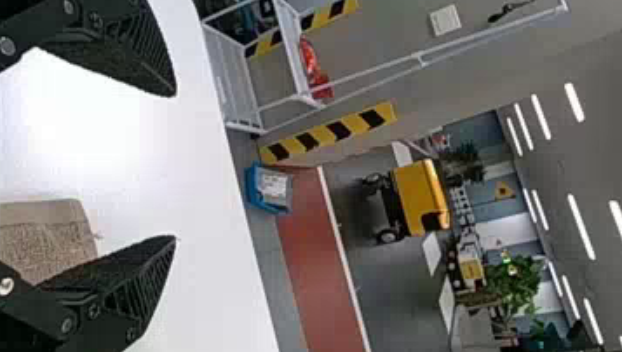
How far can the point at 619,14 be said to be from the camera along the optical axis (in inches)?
58.98

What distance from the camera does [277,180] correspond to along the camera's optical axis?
6.609ft

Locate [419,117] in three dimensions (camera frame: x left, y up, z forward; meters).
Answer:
(-0.592, 0.321, 2.054)

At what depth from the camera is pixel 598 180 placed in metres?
5.376

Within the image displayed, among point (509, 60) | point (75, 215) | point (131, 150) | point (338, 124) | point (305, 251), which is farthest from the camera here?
point (305, 251)

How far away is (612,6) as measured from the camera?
1.507 m

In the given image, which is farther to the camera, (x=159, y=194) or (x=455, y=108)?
(x=455, y=108)

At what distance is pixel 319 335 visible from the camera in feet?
7.426

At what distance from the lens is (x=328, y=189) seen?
312.4 cm

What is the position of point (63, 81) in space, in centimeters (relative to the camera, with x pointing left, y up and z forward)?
(19.0, 7.3, 28.8)

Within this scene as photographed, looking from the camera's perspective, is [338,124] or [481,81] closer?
[481,81]

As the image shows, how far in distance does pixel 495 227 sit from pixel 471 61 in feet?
35.598

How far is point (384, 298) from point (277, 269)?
1943 mm

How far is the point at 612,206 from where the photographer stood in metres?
5.032

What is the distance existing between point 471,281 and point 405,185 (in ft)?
16.860

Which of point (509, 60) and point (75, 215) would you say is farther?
point (509, 60)

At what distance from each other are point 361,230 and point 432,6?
2.242 meters

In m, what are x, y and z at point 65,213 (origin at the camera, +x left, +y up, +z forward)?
(0.167, -0.025, 0.256)

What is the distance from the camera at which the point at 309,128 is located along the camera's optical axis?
205.1 centimetres

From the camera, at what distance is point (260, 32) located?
2.223m

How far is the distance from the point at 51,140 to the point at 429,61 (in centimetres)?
167.1

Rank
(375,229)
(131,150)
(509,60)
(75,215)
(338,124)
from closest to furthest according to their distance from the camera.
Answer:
(75,215), (131,150), (509,60), (338,124), (375,229)

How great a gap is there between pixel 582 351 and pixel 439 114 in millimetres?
5084
